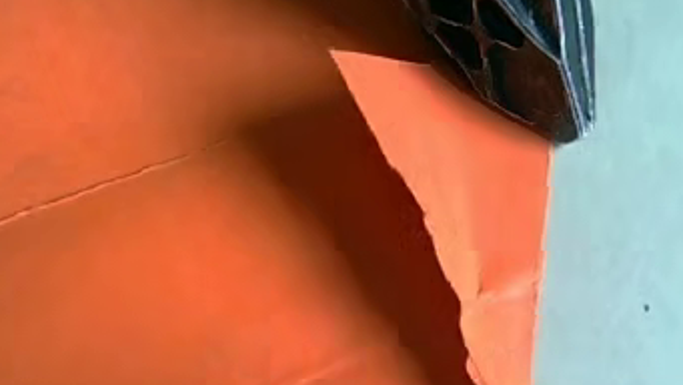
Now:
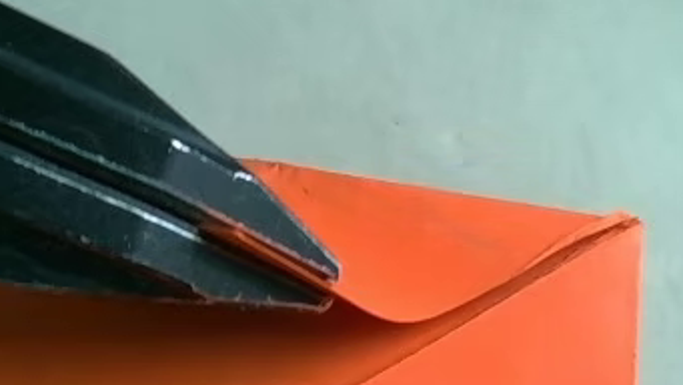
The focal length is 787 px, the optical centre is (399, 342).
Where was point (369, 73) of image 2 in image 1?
out of view
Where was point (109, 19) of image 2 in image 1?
out of view
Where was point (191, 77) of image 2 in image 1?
out of view
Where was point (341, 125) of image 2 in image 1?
out of view
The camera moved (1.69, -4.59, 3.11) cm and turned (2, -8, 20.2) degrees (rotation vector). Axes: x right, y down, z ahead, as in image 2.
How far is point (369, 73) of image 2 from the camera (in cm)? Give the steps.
Same point in image 1: out of view, so can't triangulate
Depth ≈ 14.9 cm
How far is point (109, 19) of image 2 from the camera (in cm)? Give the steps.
Same point in image 1: out of view, so can't triangulate
Depth ≈ 15.7 cm
